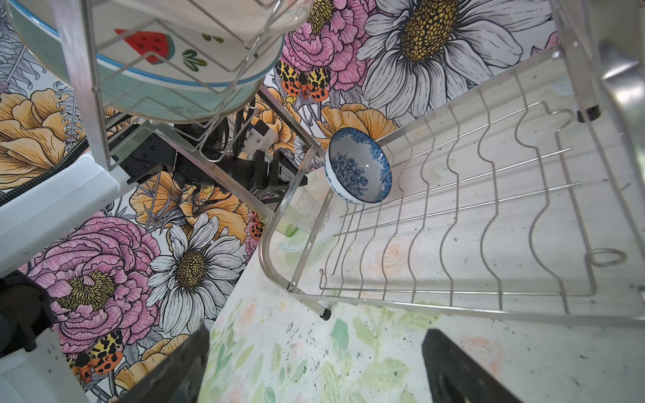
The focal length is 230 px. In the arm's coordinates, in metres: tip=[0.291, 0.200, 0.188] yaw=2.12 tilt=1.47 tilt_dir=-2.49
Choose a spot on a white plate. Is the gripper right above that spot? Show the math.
White plate: pixel (198, 64)
Where the gripper would land: below the image
Offset right in the image ≈ -0.011 m
Offset up in the image ≈ 0.166 m
Image right, in the arm's axes = (cos(yaw), sin(yaw)) = (cos(2.12), sin(2.12)) = (-0.522, 0.853)
Image up, in the arm's axes = (-sin(yaw), cos(yaw)) = (-0.853, -0.522)
Move = offset right × image right + offset up × image up = -0.011 × (-0.522, 0.853) + 0.166 × (-0.853, -0.522) = (-0.136, -0.096) m
Target = tip + move = (0.291, 0.200) + (-0.136, -0.096) = (0.155, 0.104) m
Length of the move = √((-0.136)² + (-0.096)²) = 0.166 m
Lined up (within 0.02 m)? 0.166 ≥ 0.02, so no
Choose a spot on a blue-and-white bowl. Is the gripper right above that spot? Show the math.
Blue-and-white bowl: pixel (357, 165)
Where the gripper would land: below the image
Offset right in the image ≈ 0.009 m
Offset up in the image ≈ 0.311 m
Image right, in the arm's axes = (cos(yaw), sin(yaw)) = (cos(2.12), sin(2.12)) = (-0.522, 0.853)
Image up, in the arm's axes = (-sin(yaw), cos(yaw)) = (-0.853, -0.522)
Move = offset right × image right + offset up × image up = 0.009 × (-0.522, 0.853) + 0.311 × (-0.853, -0.522) = (-0.270, -0.155) m
Target = tip + move = (0.291, 0.200) + (-0.270, -0.155) = (0.021, 0.045) m
Length of the move = √((-0.270)² + (-0.155)²) = 0.311 m
Lined up (within 0.02 m)? 0.311 ≥ 0.02, so no
